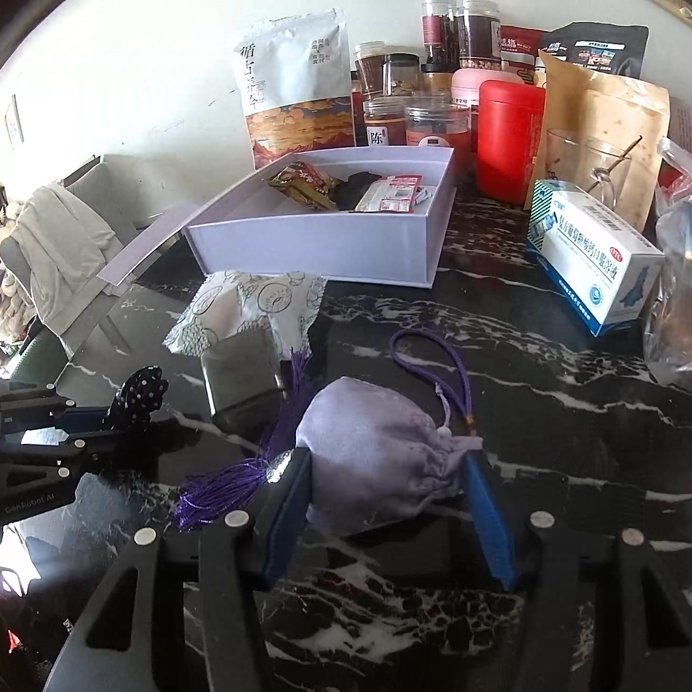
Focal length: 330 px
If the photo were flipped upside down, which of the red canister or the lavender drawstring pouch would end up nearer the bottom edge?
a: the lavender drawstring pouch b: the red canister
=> b
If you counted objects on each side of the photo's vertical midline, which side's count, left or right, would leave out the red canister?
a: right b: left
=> b
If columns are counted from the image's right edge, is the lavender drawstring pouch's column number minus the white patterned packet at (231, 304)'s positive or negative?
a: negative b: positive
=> a
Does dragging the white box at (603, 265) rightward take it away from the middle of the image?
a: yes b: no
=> a
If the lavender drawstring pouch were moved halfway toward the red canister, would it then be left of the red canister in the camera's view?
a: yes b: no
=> a
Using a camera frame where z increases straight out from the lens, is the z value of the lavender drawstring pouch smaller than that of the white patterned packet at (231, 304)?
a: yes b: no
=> a
